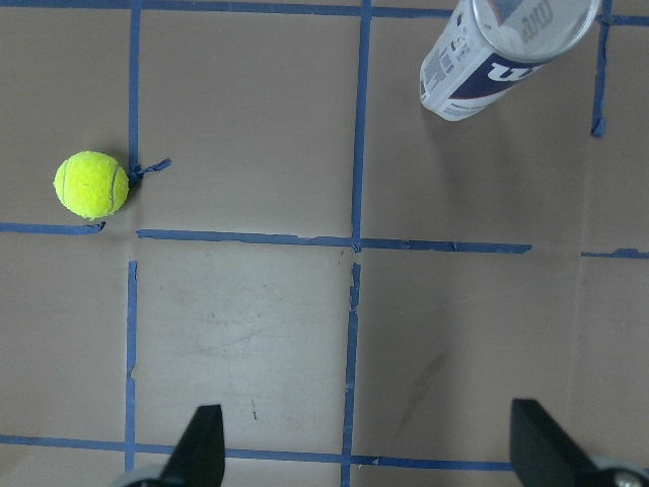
Q1. Of the surface at [223, 467] and the surface at [292, 440], which one is farther from the camera?
A1. surface at [292, 440]

Q2. the depth at the surface at [549, 227]? Use cm. No need to be exact. Leave out the unit.
A2. 50

Q3. From where this photo was taken, how far away is the surface at [156, 285]? Use cm. No need to be exact. Leave out the unit.
A3. 51

Q4. Where along the depth axis is the surface at [518, 150], counting from the camera? Use cm. No need to be exact. Leave out the unit.
A4. 49

